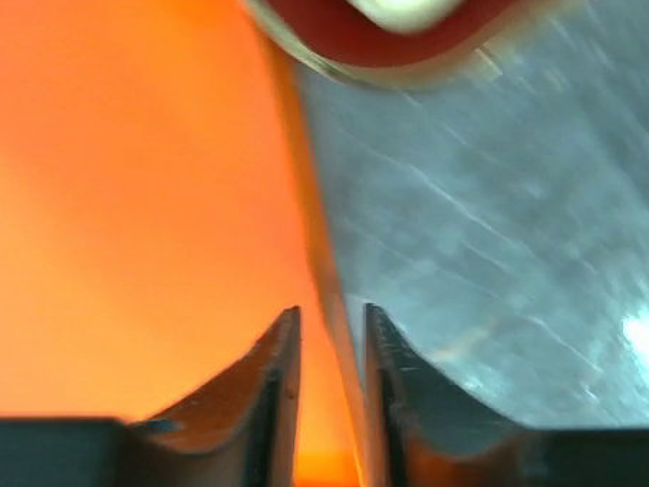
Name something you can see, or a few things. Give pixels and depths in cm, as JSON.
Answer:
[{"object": "orange lid", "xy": [59, 190], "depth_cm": 17.9}]

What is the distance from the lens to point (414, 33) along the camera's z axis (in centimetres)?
12.1

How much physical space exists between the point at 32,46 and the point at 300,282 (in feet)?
0.327

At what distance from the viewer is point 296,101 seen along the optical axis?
143mm

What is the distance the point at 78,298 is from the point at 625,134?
180 mm

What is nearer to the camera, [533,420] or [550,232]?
[550,232]

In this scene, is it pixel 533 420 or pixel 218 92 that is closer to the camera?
pixel 218 92

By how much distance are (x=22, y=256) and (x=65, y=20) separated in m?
0.089

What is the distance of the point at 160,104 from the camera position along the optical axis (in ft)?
0.506

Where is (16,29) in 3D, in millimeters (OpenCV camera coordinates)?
(-83, -58, 154)

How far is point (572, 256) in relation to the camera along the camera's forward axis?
14.6cm

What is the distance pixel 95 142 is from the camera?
16.6 centimetres

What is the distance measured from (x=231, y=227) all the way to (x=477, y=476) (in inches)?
5.30

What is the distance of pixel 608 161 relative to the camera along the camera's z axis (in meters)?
0.131

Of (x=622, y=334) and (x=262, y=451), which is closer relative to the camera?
(x=262, y=451)

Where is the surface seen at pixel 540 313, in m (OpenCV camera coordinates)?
(0.061, 0.020, 0.158)

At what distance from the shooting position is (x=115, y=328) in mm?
206

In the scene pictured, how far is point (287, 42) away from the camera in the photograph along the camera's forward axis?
4.67 inches
